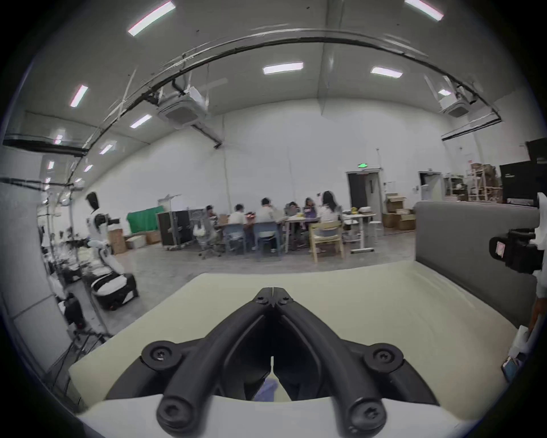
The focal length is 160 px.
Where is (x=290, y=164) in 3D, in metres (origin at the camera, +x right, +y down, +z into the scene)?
(0.635, -2.065, 5.854)

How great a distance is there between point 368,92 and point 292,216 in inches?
246.17

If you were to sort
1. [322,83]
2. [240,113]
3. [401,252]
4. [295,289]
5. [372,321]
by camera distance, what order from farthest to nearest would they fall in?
[240,113] → [322,83] → [401,252] → [295,289] → [372,321]

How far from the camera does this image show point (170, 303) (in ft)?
2.831

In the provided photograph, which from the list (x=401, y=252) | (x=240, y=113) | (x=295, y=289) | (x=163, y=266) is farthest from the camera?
(x=240, y=113)

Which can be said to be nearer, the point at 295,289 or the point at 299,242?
the point at 295,289

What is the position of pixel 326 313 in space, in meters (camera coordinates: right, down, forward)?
(0.268, 0.478, 0.713)

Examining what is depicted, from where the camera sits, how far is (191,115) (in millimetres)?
2787

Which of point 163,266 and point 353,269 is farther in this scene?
point 163,266

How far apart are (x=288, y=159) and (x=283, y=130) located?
1.259 meters

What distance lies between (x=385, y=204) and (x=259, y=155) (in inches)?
207.34

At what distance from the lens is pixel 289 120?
5689 mm

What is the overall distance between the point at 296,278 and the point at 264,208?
87.82 inches

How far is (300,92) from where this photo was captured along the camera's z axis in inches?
200.73

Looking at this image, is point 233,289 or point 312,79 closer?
point 233,289

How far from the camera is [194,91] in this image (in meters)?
2.371

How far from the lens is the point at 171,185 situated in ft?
21.708

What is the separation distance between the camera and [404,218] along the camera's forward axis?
13.403ft

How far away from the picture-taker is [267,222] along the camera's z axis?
311.2cm

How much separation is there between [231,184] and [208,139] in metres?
2.421

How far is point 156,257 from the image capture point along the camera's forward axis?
152.26 inches

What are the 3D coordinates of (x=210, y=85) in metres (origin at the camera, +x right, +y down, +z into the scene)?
(-2.125, -4.537, 3.944)

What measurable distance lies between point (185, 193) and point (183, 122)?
4.184 m
